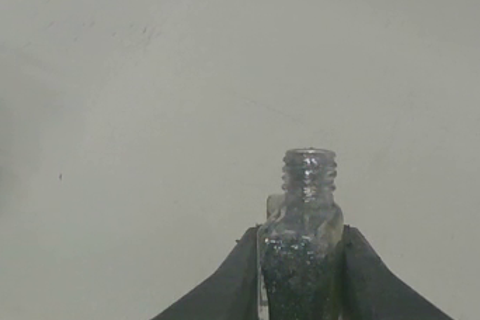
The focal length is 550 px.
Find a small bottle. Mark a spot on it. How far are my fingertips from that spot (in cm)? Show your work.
Where the fingertips would meet: at (304, 238), depth ≈ 14.9 cm
Small bottle: at (301, 237), depth ≈ 11.5 cm
Forward = object depth − fingertip depth = 11.5 − 14.9 = -3.4 cm
Right of the fingertips ≈ 0.0 cm
Down from the fingertips ≈ -0.4 cm
Total distance = √(forward² + right² + down²) = √((-3.4)² + 0.0² + (-0.4)²) = 3.4 cm
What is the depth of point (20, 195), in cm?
57.9
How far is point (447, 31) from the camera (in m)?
0.63
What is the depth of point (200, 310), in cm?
8.8
